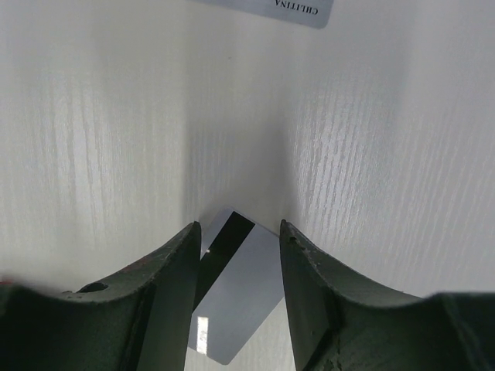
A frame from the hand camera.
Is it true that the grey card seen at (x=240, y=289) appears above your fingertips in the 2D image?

no

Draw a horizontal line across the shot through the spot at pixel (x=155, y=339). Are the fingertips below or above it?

above

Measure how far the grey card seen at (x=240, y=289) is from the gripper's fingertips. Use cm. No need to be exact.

4 cm

